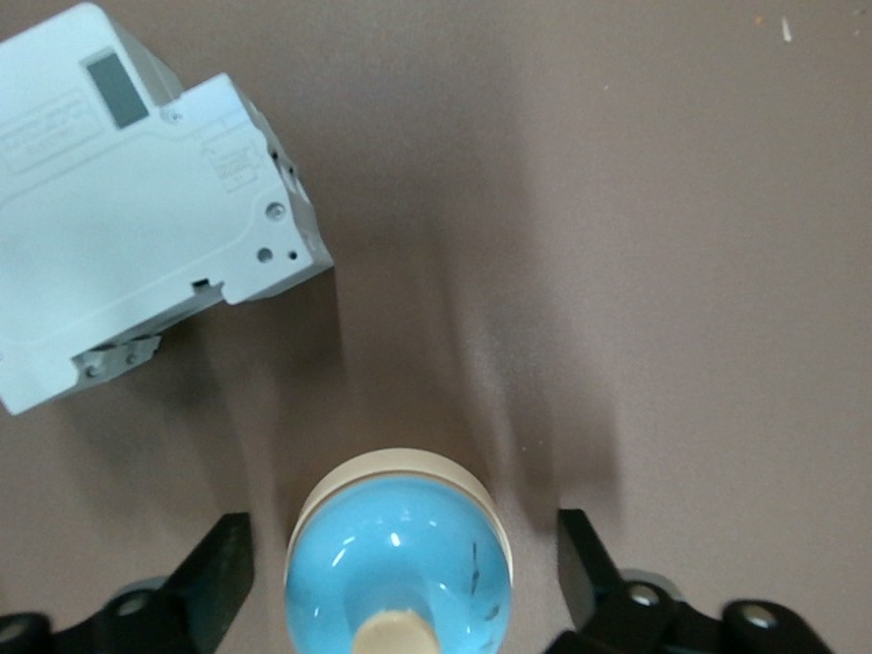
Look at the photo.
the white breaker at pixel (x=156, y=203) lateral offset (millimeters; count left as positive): +48
